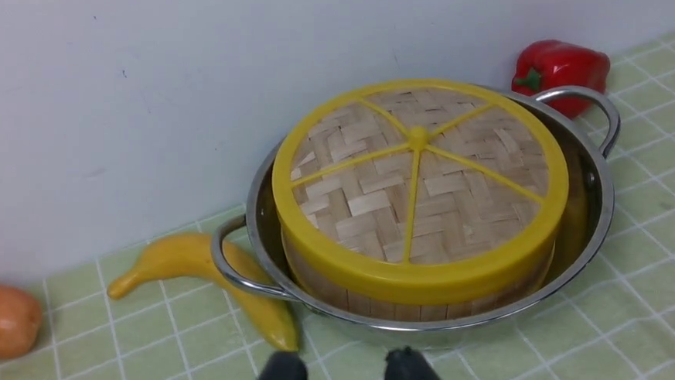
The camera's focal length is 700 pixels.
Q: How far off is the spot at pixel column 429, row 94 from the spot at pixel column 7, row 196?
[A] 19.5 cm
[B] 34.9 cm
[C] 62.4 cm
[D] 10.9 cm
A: [B] 34.9 cm
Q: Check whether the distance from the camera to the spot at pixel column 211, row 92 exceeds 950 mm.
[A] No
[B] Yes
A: [A] No
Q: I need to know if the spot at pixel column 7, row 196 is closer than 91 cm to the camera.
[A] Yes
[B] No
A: [A] Yes
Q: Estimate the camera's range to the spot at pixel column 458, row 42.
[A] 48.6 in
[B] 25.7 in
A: [B] 25.7 in
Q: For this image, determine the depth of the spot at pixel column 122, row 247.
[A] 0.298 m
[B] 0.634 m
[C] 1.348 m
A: [B] 0.634 m
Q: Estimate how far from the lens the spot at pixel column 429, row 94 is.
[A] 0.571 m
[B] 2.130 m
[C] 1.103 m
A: [A] 0.571 m
